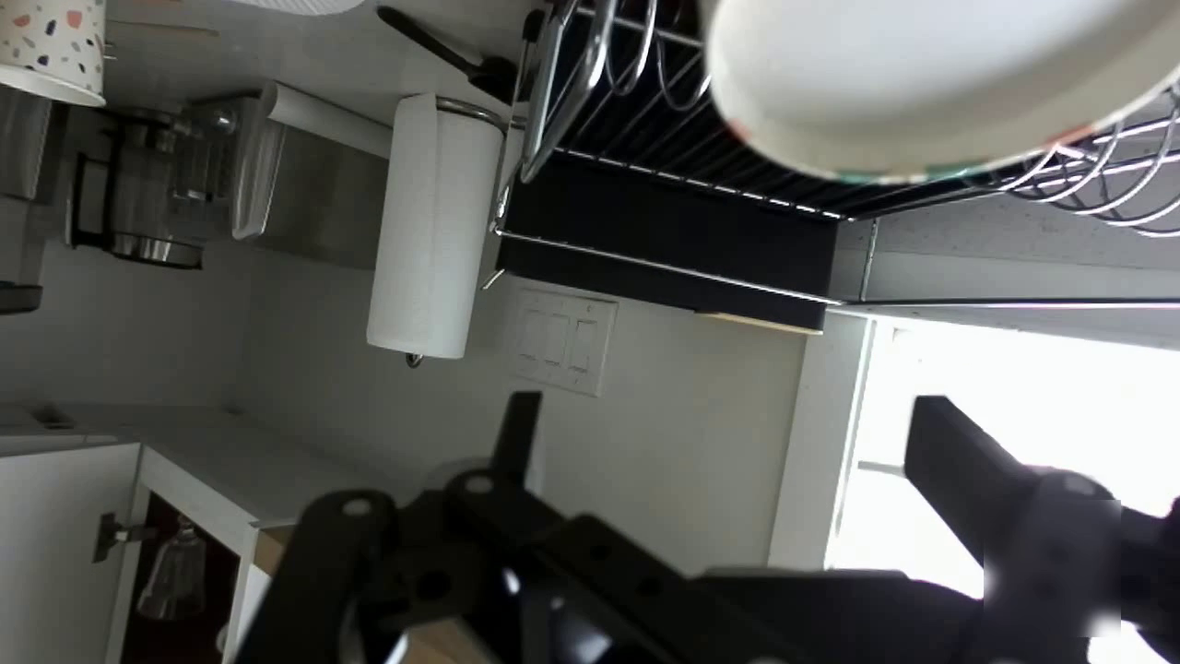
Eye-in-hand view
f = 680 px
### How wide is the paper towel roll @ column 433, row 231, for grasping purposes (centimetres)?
Best guess: 11.7 cm.

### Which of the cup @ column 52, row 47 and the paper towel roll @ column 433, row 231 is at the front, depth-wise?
Closer: the cup

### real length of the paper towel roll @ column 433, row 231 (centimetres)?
About 29.0 cm, I think.

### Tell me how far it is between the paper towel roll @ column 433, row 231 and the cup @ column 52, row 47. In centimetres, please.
Looks like 35.4 cm.

